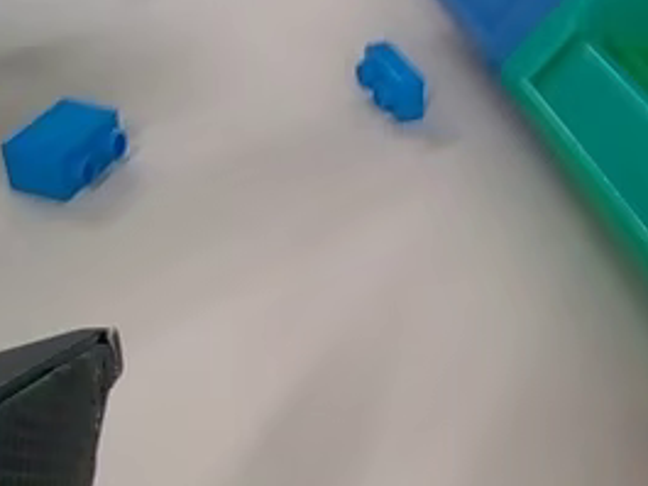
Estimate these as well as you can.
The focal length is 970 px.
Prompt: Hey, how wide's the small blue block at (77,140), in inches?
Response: It's about 1.0 inches across.

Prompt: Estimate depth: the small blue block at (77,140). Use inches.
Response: Looks like 10.8 inches.

